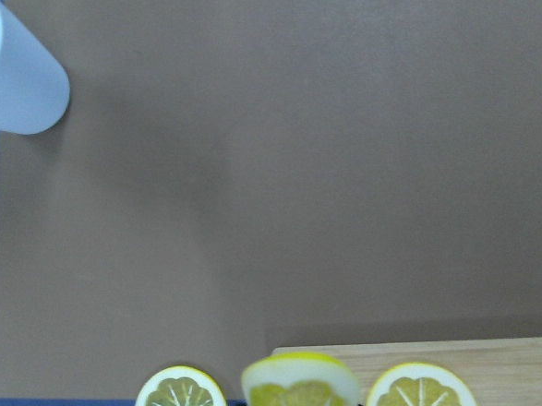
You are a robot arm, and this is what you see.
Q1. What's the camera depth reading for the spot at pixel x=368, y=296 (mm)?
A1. 265mm.

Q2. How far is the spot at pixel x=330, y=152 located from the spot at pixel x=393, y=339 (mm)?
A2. 121mm.

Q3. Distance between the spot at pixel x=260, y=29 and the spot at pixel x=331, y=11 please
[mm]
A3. 49mm.

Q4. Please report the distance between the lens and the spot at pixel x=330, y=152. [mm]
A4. 275mm.

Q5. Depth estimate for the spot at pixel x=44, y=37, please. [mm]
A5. 298mm.

